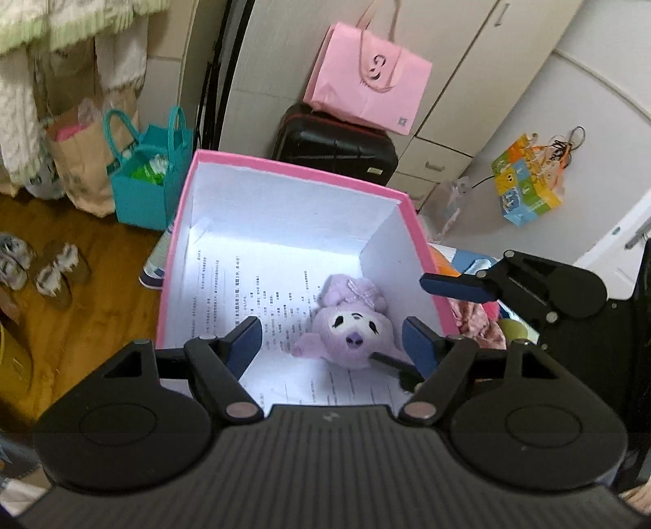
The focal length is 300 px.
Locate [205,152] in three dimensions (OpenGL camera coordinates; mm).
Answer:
(-98, 78, -218)

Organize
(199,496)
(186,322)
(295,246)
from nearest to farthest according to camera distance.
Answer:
(199,496) → (186,322) → (295,246)

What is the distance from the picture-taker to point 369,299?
28.5cm

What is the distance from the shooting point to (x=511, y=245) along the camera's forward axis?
3.159ft

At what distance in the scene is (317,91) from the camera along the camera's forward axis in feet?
2.38

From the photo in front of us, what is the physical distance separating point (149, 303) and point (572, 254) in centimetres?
134.5

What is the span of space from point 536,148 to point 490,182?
1.016 ft

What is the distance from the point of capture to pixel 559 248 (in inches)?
29.98

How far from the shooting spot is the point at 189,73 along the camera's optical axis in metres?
0.84

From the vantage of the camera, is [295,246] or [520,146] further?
[520,146]

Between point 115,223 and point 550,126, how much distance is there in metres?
1.64

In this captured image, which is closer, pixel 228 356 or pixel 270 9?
pixel 228 356

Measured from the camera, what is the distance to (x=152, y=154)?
0.77 m

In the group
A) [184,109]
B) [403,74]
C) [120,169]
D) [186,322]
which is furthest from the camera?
[184,109]

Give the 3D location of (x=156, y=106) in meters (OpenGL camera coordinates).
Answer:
(-0.622, 0.521, -0.876)

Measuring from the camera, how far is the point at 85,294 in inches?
29.82

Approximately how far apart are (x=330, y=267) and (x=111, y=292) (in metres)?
0.86

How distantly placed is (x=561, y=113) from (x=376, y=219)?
101.5cm

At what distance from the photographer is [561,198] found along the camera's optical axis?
76.2cm

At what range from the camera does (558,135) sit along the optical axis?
753 mm

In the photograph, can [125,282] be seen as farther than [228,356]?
Yes

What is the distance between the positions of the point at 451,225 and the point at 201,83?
117.9 cm

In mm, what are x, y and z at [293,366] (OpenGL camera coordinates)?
(-31, -102, -254)
